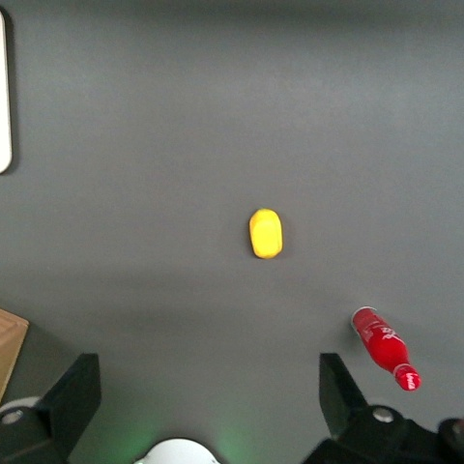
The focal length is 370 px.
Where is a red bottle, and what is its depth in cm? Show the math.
Location: (386, 347)
Edge pixels: (373, 360), (400, 338)
Span in pixels = sqrt((400 - 373)^2 + (360 - 338)^2) = 35 px
True span: about 4.9 cm
Distance from the camera = focal length * true span / span in pixels = 370 * 4.9 / 35 = 51.8 cm
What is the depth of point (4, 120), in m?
0.60
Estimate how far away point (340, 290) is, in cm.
63.8
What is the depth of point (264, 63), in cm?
57.1
